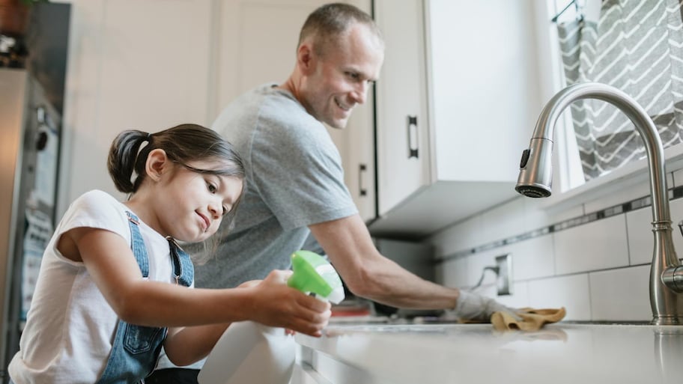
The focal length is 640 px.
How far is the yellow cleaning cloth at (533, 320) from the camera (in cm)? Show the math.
Opposite edges: (490, 318), (564, 317)
Real span: about 13.0 cm
Span in the image = sqrt((564 - 490)^2 + (318 - 317)^2) = 74 px
Depth = focal length * real span / span in the image = 640 * 13.0 / 74 = 112.4 cm
